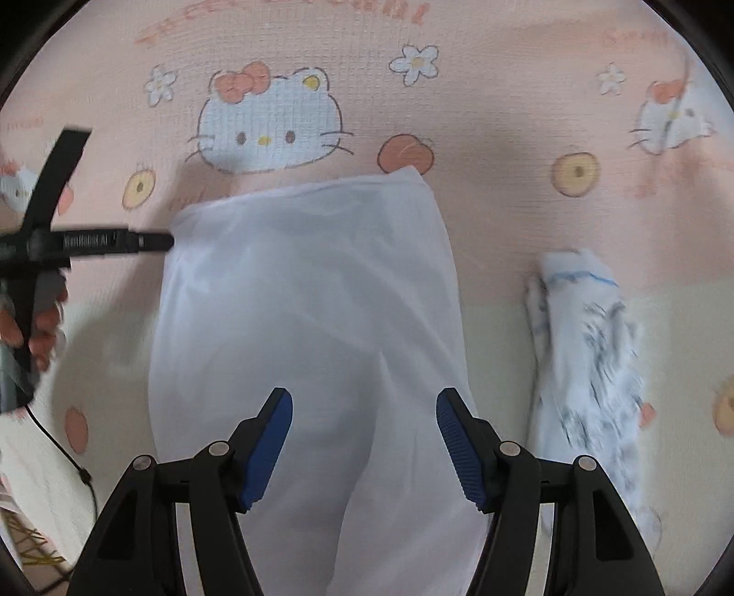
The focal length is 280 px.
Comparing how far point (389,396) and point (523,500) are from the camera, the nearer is point (523,500).
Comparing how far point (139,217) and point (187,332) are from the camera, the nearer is point (187,332).
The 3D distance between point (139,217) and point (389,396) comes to 329mm.
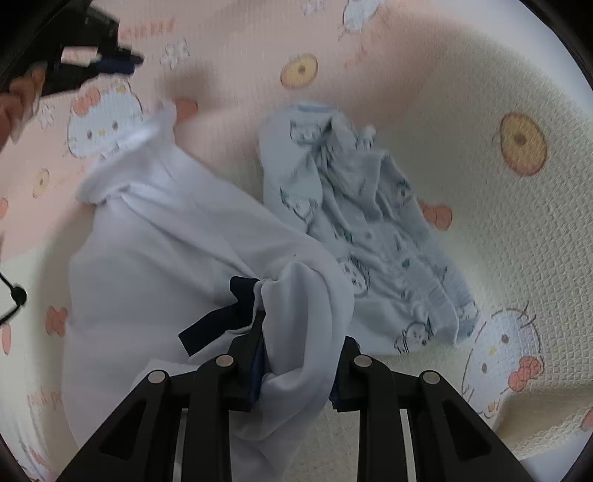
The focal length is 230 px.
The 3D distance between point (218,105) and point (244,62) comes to 100mm.
